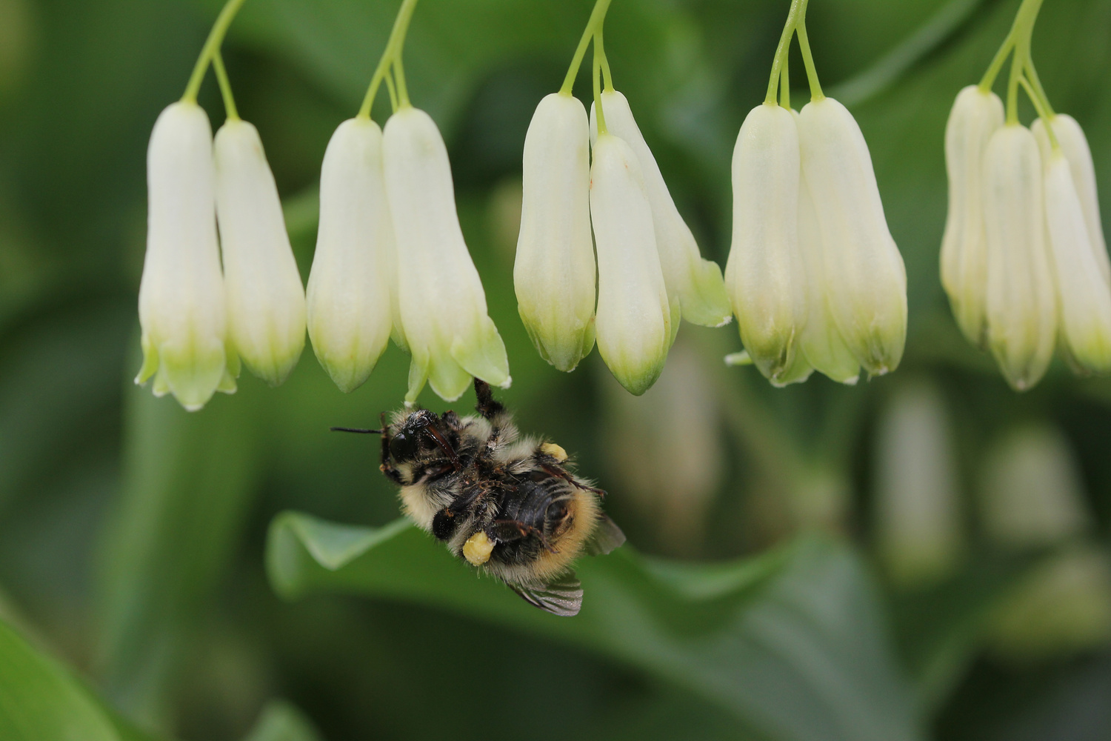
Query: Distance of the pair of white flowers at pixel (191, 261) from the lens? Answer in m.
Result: Roughly 0.088 meters.
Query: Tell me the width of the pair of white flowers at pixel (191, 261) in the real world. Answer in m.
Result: Around 0.008 meters across.
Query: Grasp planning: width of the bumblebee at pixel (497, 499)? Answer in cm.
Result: About 0.8 centimeters.
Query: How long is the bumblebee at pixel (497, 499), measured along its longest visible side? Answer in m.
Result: Maybe 0.016 meters.
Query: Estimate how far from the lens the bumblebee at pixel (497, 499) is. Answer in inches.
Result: Approximately 3.8 inches.
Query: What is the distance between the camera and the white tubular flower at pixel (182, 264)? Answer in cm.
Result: 8.7 centimeters or so.
